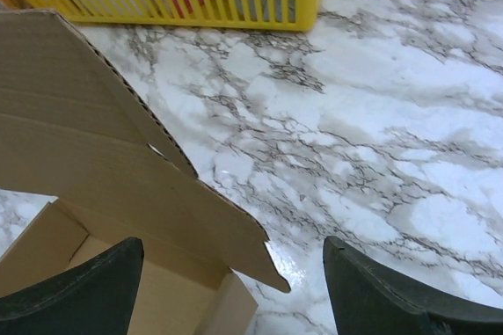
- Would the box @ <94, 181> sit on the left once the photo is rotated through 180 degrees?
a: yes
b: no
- b: no
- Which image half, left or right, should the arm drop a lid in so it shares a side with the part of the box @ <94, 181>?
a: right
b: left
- b: left
